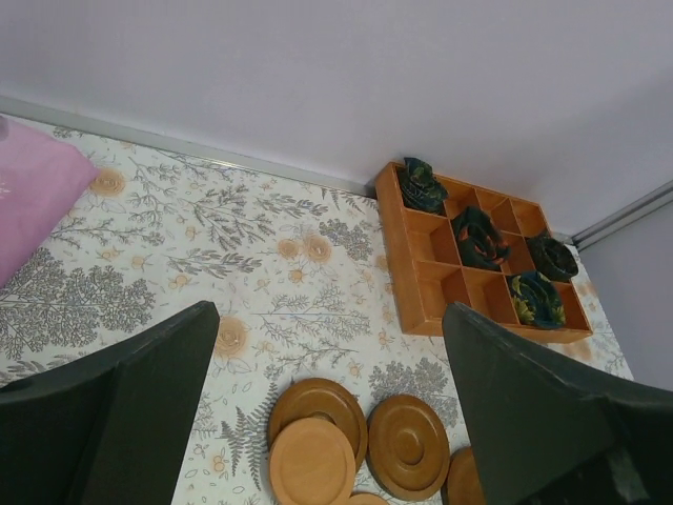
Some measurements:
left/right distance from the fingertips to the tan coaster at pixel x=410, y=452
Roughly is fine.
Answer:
Close to 8 centimetres to the right.
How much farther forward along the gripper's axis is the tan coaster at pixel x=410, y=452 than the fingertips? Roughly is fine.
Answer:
Approximately 4 centimetres.
